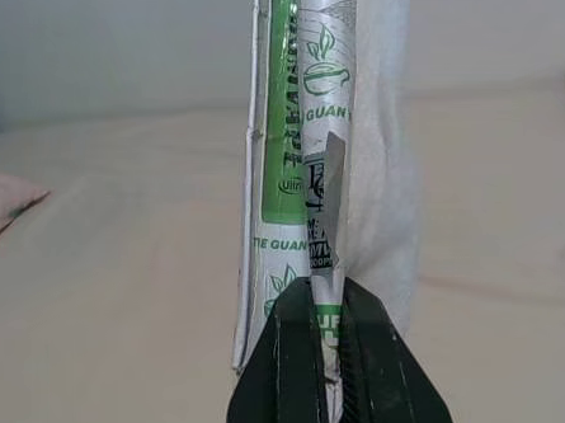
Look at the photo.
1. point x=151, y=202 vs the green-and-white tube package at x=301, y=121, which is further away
point x=151, y=202
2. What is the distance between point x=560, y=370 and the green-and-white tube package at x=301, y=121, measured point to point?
~0.454 m
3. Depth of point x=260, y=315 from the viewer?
~0.112 m
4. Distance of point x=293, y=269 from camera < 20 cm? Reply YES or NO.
YES
